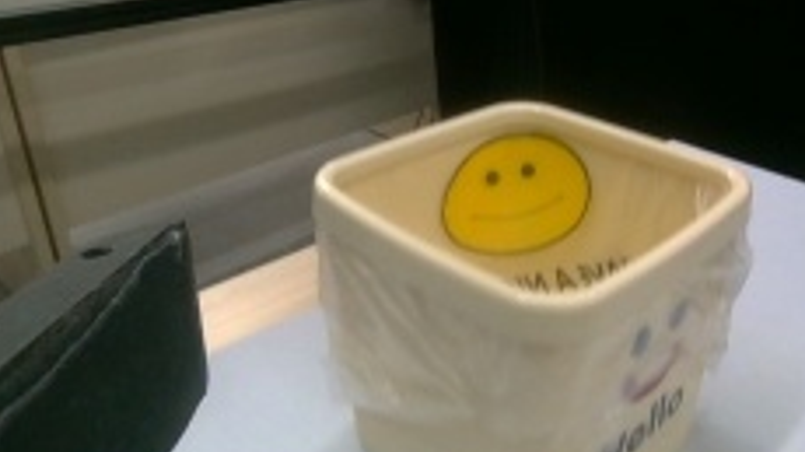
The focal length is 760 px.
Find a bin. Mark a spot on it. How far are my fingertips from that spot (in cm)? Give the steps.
Where the fingertips would meet: pixel (558, 247), depth ~ 11.4 cm
Bin: pixel (533, 233), depth ~ 43.4 cm
Forward = object depth - fingertip depth = 43.4 - 11.4 = 32.0 cm
Right of the fingertips ~ 1.3 cm
Down from the fingertips ~ 1.3 cm
Straight-line distance = sqrt(forward**2 + right**2 + down**2) = sqrt(32.0**2 + 1.3**2 + 1.3**2) = 32.1 cm
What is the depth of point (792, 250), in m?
0.580
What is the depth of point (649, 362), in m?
0.316
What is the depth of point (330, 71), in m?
1.807
